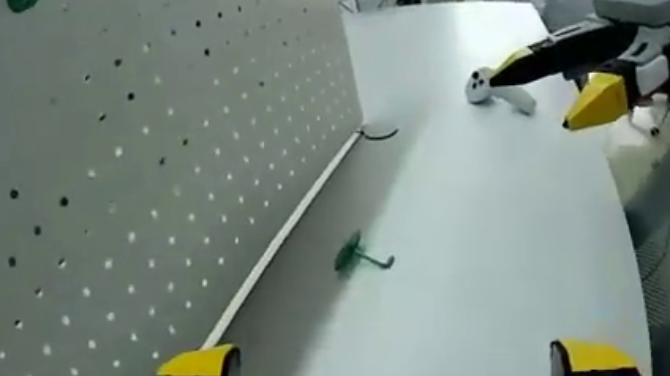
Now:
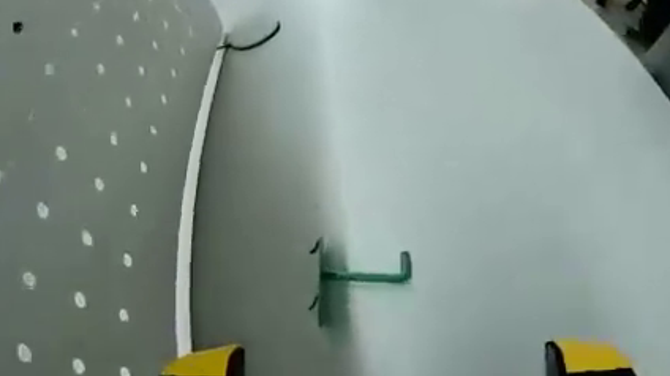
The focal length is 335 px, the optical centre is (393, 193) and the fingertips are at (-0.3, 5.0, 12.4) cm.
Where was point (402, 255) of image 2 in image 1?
[391, 256]
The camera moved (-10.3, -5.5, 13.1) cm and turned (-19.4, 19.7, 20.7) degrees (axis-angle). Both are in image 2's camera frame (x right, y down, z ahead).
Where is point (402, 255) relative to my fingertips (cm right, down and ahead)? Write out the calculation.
Match in image 1: (391, 256)
Lens distortion: small
Without the rotation = (391, 256) rotated by (19.4, -19.7, -20.7) degrees = (276, 161)
Shift in x = 276 - 402 = -126 px
Pixels from centre = 276 - 393 = -117 px
Depth = (focal length * move right - pixels from centre * move ahead) / shift = (335 * (-10.3) - (-117) * 13.1) / (-126) = (-3450.5 - (-1532.7)) / (-126) = -1917.8 / (-126) = 15.2 cm
Right of the camera = (x - centre x) * depth / focal length = (402 - 393) * 15.2 / 335 = 0.4 cm
Down from the camera = (y - centre y) * depth / focal length = (255 - 193) * 15.2 / 335 = 2.8 cm
Offset = (right, down, depth) - fingertips = (0.4, 2.8, 15.2) - (-0.3, 5.0, 12.4) = (0.7, -2.2, 2.8) cm
If I closed now, would that point be between the fingertips? no
